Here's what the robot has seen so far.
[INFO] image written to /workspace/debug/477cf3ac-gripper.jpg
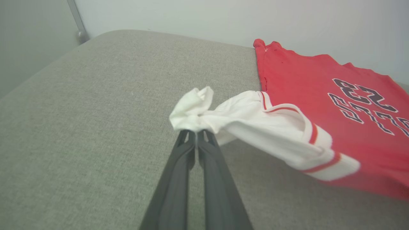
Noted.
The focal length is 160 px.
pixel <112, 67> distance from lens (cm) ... 26.5
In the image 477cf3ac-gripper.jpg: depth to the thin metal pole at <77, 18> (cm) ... 57.9
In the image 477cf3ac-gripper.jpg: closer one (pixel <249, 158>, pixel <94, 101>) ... pixel <249, 158>
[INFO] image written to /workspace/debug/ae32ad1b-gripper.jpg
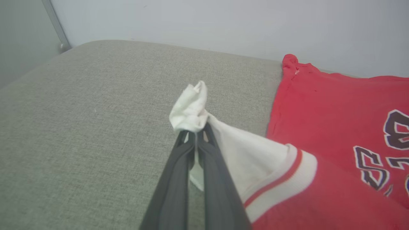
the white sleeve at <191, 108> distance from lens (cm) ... 8.9
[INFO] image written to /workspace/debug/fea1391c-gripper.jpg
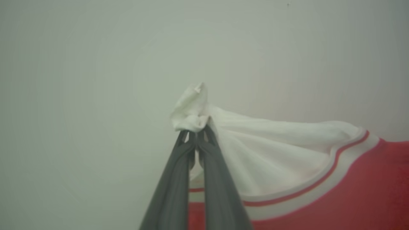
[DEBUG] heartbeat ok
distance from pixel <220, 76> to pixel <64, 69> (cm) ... 28.3
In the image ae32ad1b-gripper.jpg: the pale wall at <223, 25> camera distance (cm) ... 49.0
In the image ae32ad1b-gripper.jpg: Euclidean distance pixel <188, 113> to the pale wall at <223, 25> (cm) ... 48.9
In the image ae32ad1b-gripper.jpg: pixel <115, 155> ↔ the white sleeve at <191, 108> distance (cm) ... 11.4
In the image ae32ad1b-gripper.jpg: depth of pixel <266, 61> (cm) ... 36.3
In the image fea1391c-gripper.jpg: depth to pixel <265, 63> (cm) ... 32.7
